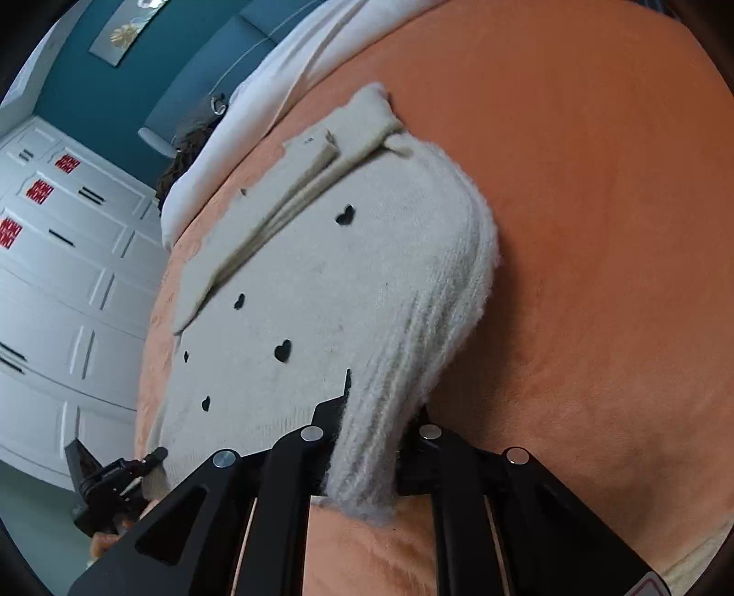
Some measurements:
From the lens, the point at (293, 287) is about 9 inches away.
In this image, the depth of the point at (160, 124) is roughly 44 inches.
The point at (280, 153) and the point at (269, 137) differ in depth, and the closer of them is the point at (280, 153).
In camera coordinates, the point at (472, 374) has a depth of 5 inches.
